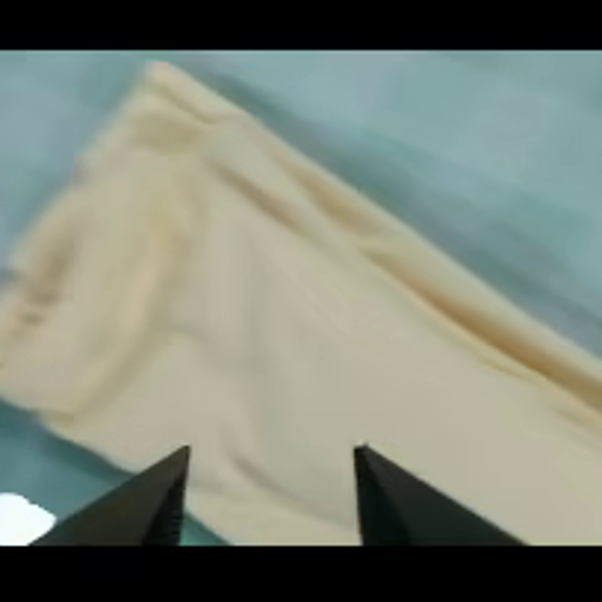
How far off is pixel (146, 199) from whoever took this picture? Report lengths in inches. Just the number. 13.8
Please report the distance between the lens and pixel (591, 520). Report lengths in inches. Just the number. 11.6
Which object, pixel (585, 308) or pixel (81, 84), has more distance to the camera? pixel (81, 84)
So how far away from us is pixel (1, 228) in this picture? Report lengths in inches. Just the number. 14.9
